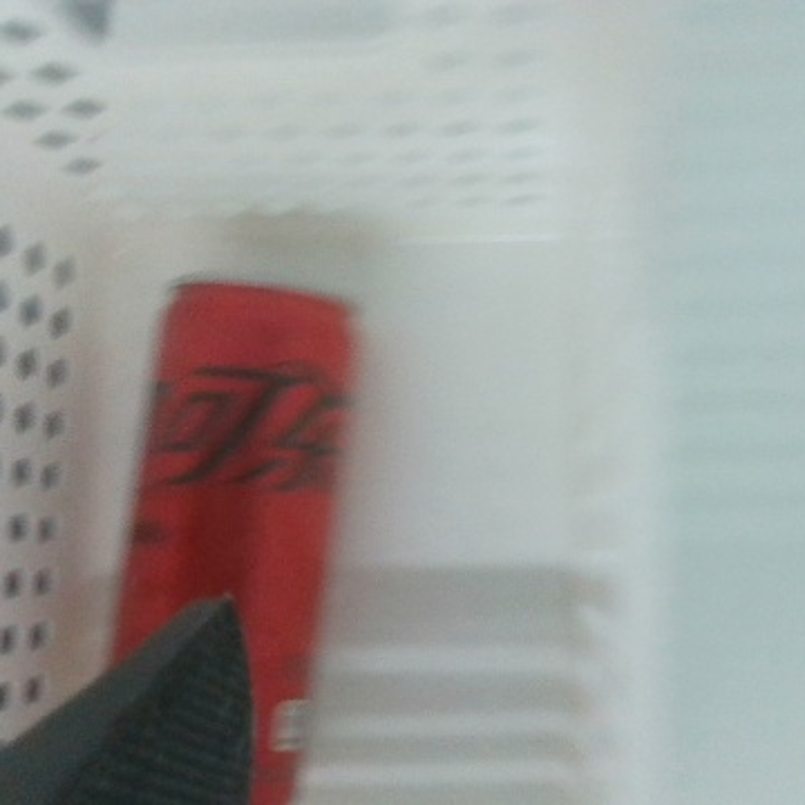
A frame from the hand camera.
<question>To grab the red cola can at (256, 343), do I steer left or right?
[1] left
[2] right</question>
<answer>[1]</answer>
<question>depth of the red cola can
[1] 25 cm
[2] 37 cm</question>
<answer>[1]</answer>
